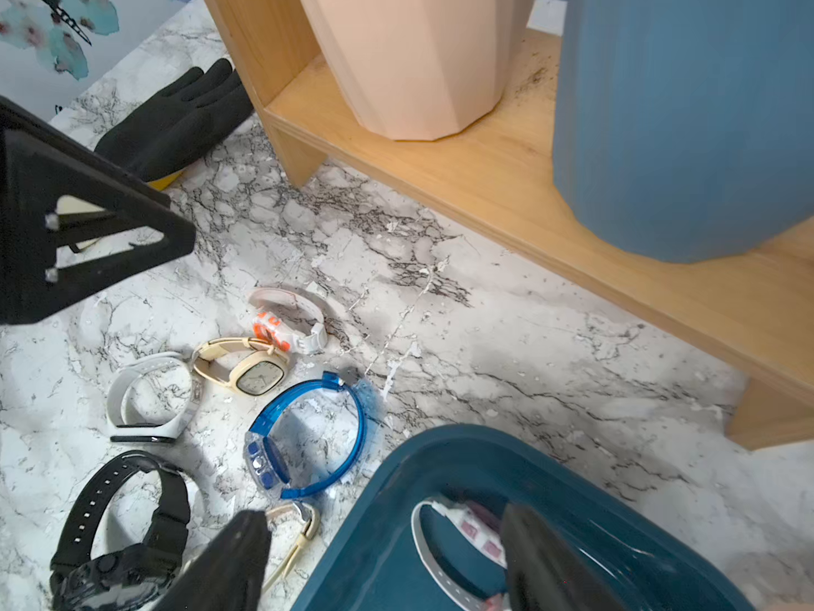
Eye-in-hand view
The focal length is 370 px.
Question: How wide is the white watch at (127, 425), for grasping purposes? Use cm. A rough figure will do. Digits only.
Answer: 6

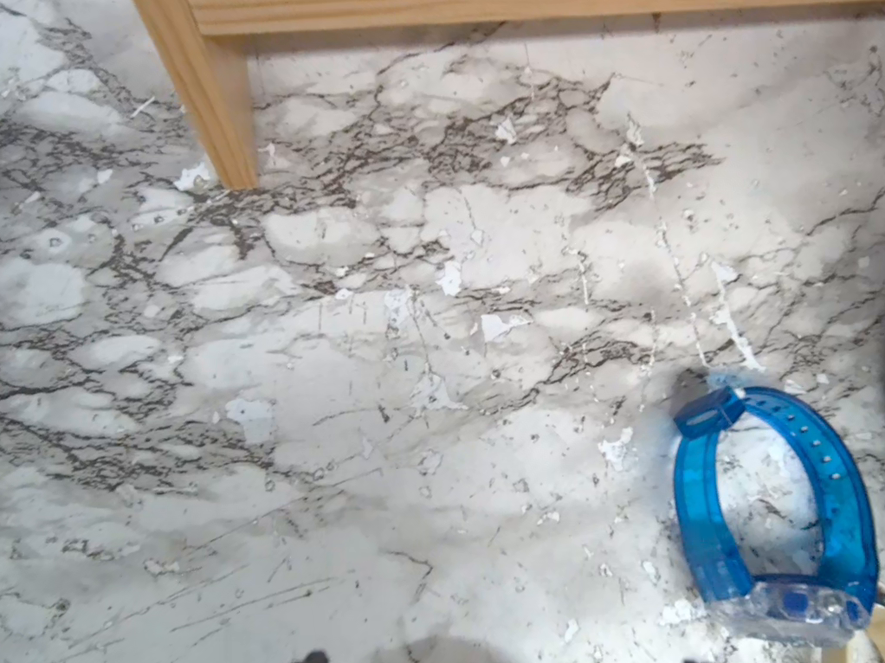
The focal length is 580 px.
Question: How wide is the blue watch, for grasping purposes? Use cm. A rough figure will do. Digits only.
Answer: 7

